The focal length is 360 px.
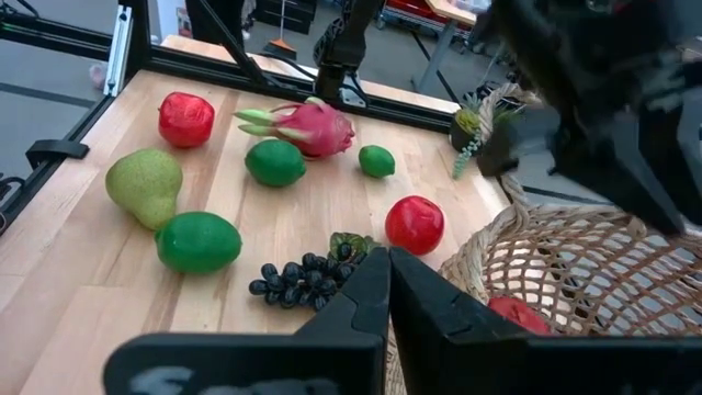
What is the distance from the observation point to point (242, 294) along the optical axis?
1.281 feet

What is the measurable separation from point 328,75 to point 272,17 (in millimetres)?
2940

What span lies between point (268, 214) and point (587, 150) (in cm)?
37.8

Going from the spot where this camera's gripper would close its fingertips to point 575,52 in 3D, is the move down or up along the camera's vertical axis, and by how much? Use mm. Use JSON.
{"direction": "up", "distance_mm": 114}

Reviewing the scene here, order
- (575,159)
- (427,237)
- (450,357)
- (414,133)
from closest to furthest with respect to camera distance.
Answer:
(450,357), (575,159), (427,237), (414,133)

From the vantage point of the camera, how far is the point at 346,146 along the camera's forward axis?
1.933 feet

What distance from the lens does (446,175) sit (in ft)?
2.259

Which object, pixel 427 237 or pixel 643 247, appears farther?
pixel 427 237

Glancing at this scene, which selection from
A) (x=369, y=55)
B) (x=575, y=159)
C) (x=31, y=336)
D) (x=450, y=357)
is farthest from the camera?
(x=369, y=55)

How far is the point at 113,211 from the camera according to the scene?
41.8 cm

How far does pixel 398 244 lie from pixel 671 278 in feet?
0.937

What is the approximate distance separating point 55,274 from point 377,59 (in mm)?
3289

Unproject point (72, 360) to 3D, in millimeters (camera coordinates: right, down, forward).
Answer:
(-240, 138, 302)

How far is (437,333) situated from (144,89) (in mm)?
701

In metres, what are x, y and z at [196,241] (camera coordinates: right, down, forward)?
(-0.158, 0.043, 0.359)

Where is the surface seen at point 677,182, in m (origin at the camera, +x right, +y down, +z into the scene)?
(0.203, -0.011, 0.219)

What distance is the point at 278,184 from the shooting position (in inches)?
20.22

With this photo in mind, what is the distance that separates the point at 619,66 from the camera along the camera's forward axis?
0.701 feet

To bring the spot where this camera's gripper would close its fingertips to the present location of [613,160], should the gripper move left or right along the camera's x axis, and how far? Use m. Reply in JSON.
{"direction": "right", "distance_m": 0.145}

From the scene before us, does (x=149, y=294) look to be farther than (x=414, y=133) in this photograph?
No

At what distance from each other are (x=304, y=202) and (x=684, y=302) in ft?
1.476

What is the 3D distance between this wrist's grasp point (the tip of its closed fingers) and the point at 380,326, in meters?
0.049

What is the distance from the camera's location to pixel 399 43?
3.831 metres

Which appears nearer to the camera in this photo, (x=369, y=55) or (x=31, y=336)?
(x=31, y=336)

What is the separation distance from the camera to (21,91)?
166.2 cm

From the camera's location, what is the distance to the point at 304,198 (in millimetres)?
530

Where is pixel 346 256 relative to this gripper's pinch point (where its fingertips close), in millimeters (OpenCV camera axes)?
(-18, 50, 319)
